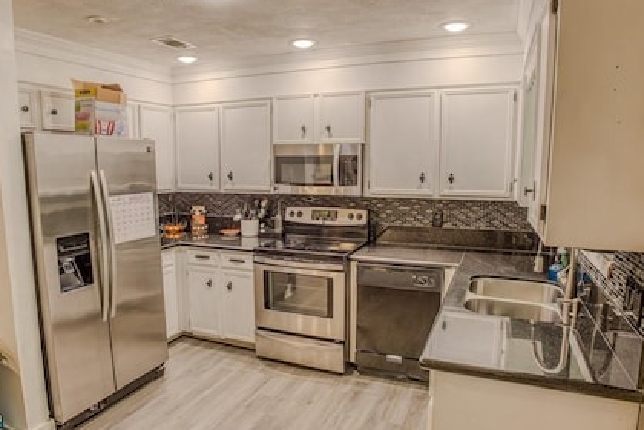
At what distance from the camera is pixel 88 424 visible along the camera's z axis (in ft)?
8.41

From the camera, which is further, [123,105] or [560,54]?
[123,105]

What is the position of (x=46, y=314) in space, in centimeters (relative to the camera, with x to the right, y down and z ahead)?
(-147, 53, 229)

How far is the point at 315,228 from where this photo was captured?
3844mm

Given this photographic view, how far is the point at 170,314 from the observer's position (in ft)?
12.1

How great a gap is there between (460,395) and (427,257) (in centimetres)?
169

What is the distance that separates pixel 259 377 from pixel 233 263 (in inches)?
35.9

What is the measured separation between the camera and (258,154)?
3.79 meters

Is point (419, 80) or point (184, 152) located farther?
point (184, 152)

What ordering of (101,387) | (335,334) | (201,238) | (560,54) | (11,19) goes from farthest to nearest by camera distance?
(201,238), (335,334), (101,387), (11,19), (560,54)

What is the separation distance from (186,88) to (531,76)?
3.14m

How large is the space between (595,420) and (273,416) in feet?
6.07

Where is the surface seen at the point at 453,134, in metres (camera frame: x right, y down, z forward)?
(0.94, -0.58, 3.20)

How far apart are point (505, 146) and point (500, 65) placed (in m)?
0.55

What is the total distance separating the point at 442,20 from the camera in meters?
2.76

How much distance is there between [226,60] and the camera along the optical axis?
3782mm

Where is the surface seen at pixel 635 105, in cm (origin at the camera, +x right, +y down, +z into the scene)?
(80, -28, 116)

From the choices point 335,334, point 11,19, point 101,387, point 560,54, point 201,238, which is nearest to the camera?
point 560,54

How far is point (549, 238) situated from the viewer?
4.13ft

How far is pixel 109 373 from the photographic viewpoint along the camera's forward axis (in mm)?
2655

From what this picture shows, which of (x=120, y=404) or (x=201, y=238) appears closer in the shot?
(x=120, y=404)

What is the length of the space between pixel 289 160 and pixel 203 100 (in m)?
1.07

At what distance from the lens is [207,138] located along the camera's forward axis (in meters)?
3.99
